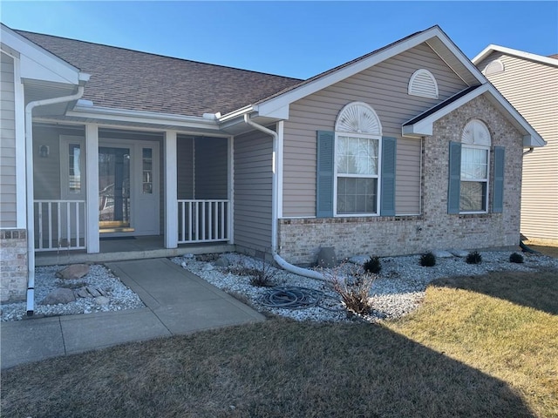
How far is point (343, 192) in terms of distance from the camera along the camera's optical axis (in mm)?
8305

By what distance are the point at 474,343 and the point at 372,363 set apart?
1.36 metres

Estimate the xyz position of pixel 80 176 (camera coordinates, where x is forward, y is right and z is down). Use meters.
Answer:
(9.16, -4.52, -0.75)

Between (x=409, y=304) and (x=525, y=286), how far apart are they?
2.68m

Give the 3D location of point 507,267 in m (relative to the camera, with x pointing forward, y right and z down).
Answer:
(8.65, 4.92, 1.27)

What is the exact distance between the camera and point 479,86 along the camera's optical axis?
31.8 ft

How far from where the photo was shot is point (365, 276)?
18.6 feet

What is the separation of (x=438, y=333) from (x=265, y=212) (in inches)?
164

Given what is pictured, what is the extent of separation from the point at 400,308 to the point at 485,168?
675 centimetres

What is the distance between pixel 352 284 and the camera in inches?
230

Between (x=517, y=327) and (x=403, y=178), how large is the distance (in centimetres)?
481

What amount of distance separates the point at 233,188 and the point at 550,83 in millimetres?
12481

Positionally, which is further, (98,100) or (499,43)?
(499,43)

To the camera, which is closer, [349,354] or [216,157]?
[349,354]

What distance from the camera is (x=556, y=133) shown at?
14.1 metres

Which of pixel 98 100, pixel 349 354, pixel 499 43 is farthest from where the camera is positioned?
pixel 499 43

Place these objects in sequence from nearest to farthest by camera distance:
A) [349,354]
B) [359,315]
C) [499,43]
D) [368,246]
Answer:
[349,354], [359,315], [368,246], [499,43]

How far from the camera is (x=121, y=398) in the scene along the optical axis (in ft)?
9.57

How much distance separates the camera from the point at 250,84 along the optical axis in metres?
11.4

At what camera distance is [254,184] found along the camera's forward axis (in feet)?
27.1

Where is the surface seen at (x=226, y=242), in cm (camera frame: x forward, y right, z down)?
(916, -120, 76)

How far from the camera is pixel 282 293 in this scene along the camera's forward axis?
5.66 m

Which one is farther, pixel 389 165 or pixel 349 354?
pixel 389 165
